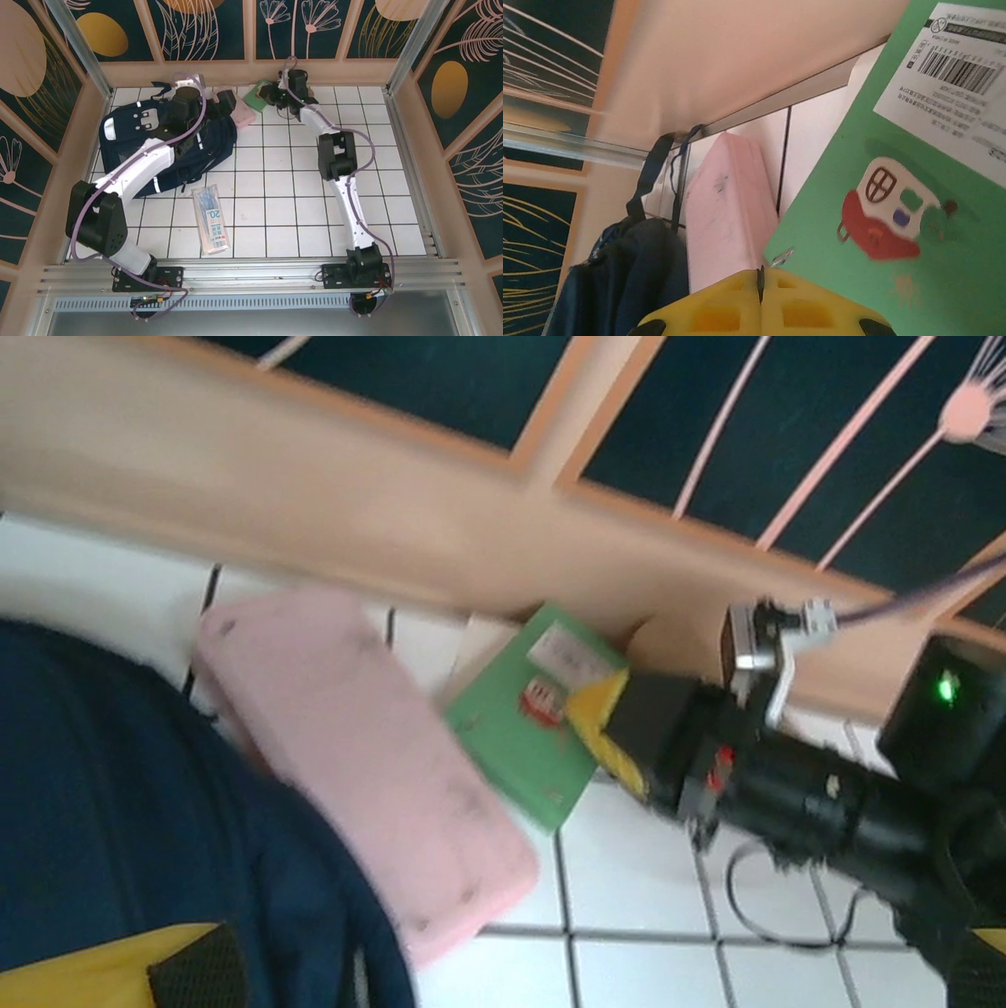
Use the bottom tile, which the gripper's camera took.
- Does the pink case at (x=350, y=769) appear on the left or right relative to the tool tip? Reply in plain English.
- The pink case at (x=350, y=769)? left.
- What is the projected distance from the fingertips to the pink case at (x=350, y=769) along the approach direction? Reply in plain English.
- 225 mm along the approach axis.
